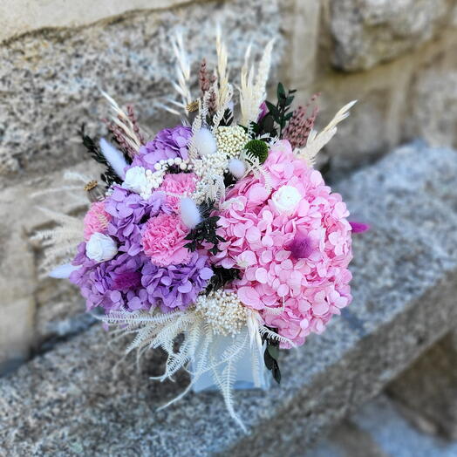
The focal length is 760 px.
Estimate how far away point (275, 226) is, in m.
0.745
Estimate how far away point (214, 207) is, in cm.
76.0
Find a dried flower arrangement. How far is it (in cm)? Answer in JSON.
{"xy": [212, 227], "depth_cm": 73.4}
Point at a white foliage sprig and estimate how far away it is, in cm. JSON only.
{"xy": [323, 136], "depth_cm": 78.8}
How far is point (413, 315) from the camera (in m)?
1.068
